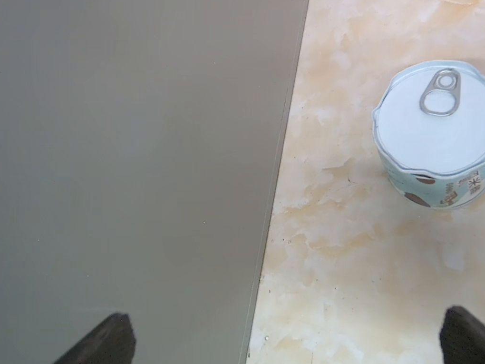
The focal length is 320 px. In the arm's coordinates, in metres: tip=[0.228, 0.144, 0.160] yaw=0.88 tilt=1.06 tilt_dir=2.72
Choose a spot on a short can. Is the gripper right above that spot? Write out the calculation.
Short can: pixel (440, 129)
Spot straight below the gripper: (378, 333)
Gap right in the image ≈ 0.063 m
Gap up in the image ≈ 0.096 m
Image right, in the arm's axes = (cos(yaw), sin(yaw)) = (cos(0.88), sin(0.88)) = (0.637, 0.771)
Image up, in the arm's axes = (-sin(yaw), cos(yaw)) = (-0.771, 0.637)
Move = gap right · image right + gap up · image up = 0.063 · (0.637, 0.771) + 0.096 · (-0.771, 0.637) = (-0.034, 0.110) m
Target = tip + move = (0.228, 0.144) + (-0.034, 0.110) = (0.194, 0.254) m
Length of the move = √((-0.034)² + 0.110²) = 0.115 m
Lined up (within 0.02 m)? 0.115 ≥ 0.02, so no
